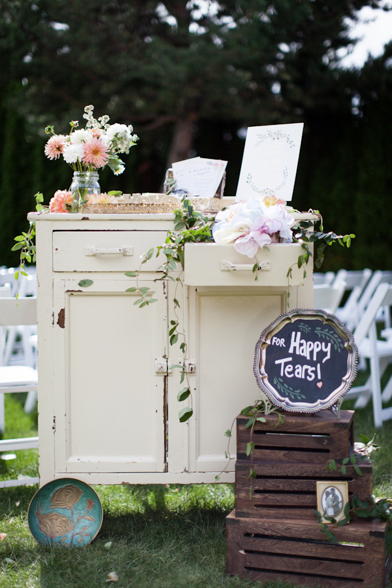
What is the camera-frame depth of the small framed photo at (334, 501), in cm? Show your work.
Edges: (337, 481), (337, 521)
Physical size across the view ~ 11.8 cm
Size in the image = 521 - 481 = 40 px
Focal length ~ 1420 px
Distance from the camera = focal length * physical size / size in the image = 1420 * 11.8 / 40 = 418.9 cm
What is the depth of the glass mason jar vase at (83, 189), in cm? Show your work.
Edges: (78, 171), (78, 212)
Physical size across the view ~ 12.8 cm
Size in the image = 212 - 171 = 41 px
Distance from the camera = focal length * physical size / size in the image = 1420 * 12.8 / 41 = 443.3 cm
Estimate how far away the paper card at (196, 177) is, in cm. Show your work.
Edges: (172, 165), (226, 165)
Physical size across the view ~ 17.6 cm
Size in the image = 226 - 172 = 54 px
Distance from the camera = focal length * physical size / size in the image = 1420 * 17.6 / 54 = 462.8 cm
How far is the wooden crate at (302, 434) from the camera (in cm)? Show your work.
Edges: (237, 436), (353, 436)
Physical size across the view ~ 34.3 cm
Size in the image = 353 - 237 = 116 px
Distance from the camera = focal length * physical size / size in the image = 1420 * 34.3 / 116 = 419.9 cm
